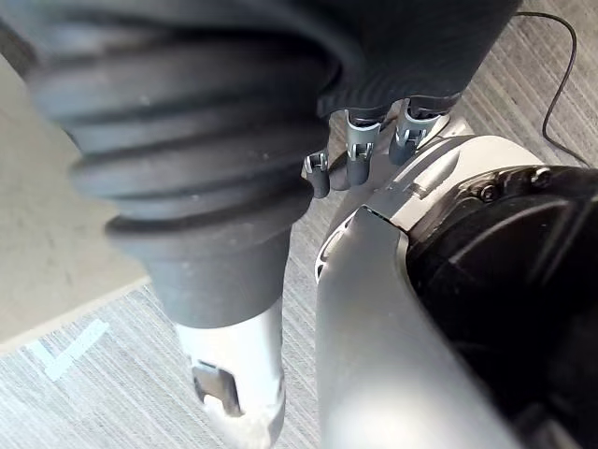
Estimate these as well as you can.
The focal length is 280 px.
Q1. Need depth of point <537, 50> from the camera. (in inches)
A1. 19.1 in from the camera.

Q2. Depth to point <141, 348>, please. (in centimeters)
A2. The depth is 66.4 cm.

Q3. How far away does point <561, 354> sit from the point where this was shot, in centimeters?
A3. Somewhere near 6.6 cm.

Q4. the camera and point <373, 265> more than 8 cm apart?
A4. yes

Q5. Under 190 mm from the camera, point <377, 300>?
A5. yes

